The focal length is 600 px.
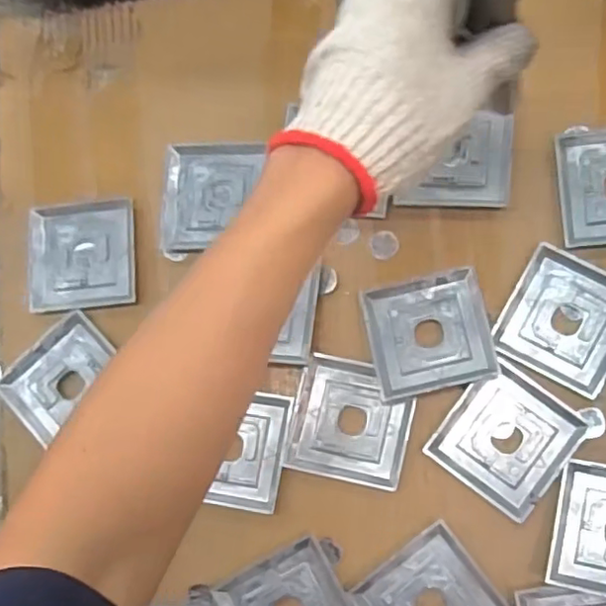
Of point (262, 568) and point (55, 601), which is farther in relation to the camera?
point (262, 568)

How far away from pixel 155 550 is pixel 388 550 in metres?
0.201

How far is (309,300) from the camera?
1.583 ft

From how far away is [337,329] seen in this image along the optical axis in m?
0.473

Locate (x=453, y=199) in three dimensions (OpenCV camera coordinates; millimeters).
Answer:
(121, -80, 478)

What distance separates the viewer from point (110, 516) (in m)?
0.266

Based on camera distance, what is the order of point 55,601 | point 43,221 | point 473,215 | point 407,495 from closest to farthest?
point 55,601 → point 407,495 → point 473,215 → point 43,221

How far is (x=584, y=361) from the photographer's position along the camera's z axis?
1.353ft

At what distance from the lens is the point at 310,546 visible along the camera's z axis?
0.434 meters

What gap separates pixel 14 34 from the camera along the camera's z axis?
610mm

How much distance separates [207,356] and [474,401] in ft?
0.732

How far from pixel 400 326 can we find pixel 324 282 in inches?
2.84

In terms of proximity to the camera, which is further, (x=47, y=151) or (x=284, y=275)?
(x=47, y=151)

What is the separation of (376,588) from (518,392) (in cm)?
17.9

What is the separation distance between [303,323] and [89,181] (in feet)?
0.735

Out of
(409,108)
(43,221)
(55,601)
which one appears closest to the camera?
(55,601)

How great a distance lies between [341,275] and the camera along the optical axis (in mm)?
486

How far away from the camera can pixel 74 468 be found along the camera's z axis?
0.871ft

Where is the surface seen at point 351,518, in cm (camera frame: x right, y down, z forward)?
(3.6, 16.2, 43.3)

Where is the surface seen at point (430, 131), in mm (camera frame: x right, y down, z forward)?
(68, -86, 319)

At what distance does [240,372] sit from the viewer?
0.305 metres

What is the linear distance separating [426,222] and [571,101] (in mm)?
147

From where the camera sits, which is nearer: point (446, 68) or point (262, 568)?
point (446, 68)
